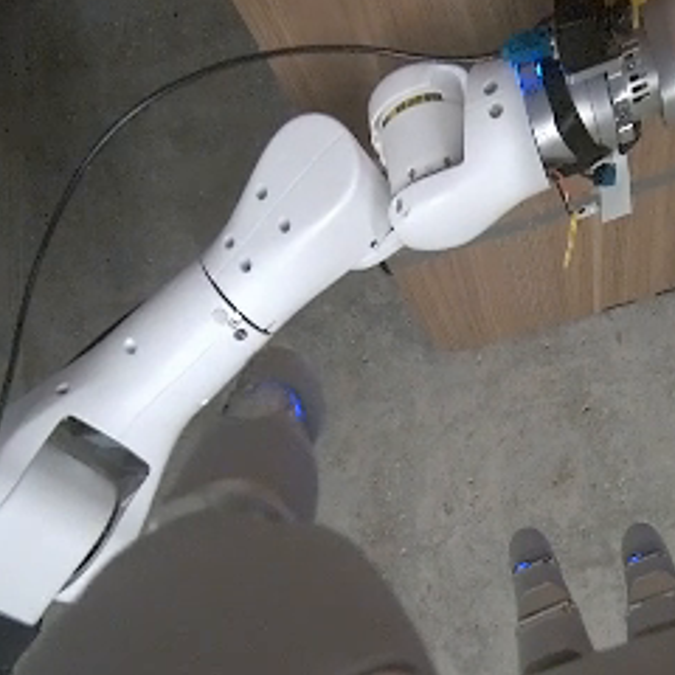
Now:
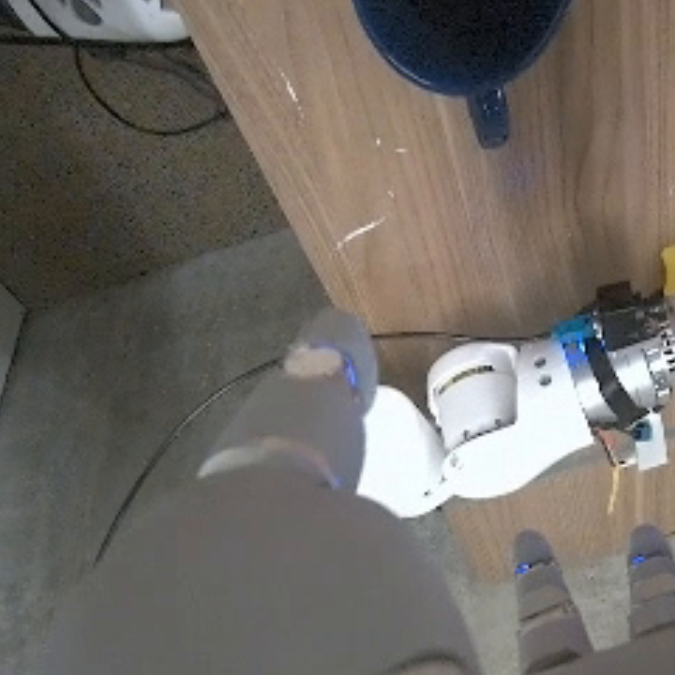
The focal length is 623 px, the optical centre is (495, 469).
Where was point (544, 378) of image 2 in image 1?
[495, 108]
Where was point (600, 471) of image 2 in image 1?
[556, 221]
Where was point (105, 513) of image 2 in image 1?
[42, 275]
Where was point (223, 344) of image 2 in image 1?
[144, 77]
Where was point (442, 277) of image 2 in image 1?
out of view
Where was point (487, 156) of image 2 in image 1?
out of view
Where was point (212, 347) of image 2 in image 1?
[131, 80]
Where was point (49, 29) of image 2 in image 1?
out of view
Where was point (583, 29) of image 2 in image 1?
out of view
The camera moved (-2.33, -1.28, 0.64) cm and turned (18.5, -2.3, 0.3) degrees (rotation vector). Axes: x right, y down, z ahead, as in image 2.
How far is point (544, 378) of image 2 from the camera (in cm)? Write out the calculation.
Same point in image 1: (495, 108)
Lens distortion: small, but non-square pixels can throw off triangulation
Estimated depth ≈ 40.0 cm
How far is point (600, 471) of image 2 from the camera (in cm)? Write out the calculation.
Same point in image 1: (556, 221)
Lens distortion: small, but non-square pixels can throw off triangulation
Estimated depth ≈ 67.7 cm
